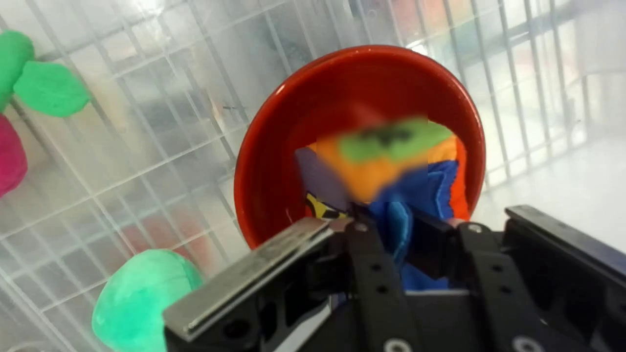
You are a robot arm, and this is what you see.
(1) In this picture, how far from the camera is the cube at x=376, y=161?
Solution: 155 millimeters
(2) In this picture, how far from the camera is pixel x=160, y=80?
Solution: 227 millimeters
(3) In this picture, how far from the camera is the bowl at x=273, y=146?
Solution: 237 millimeters
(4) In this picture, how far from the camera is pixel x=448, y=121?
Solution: 214 millimeters
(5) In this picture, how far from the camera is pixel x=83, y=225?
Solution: 247 millimeters
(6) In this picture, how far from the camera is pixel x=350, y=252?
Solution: 106 millimeters
